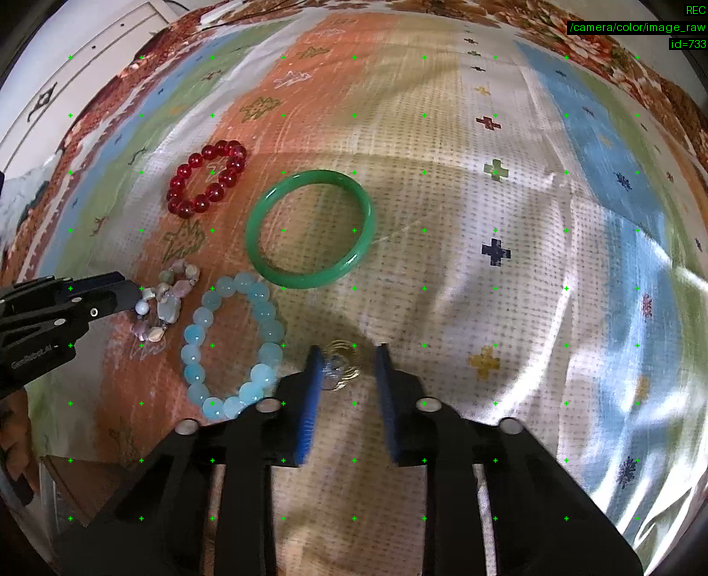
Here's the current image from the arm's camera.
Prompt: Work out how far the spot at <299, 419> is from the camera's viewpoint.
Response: 73 mm

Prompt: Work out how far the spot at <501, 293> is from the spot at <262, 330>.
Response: 119 mm

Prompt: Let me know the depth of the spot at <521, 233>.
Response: 128 mm

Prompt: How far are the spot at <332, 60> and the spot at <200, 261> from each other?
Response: 252 mm

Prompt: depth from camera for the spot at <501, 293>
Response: 120 mm

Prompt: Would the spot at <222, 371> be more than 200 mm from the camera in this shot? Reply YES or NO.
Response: NO

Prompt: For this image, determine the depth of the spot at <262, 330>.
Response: 128 mm

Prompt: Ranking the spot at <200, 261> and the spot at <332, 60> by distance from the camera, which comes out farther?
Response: The spot at <332, 60>

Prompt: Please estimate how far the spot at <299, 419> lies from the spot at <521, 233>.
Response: 141 mm

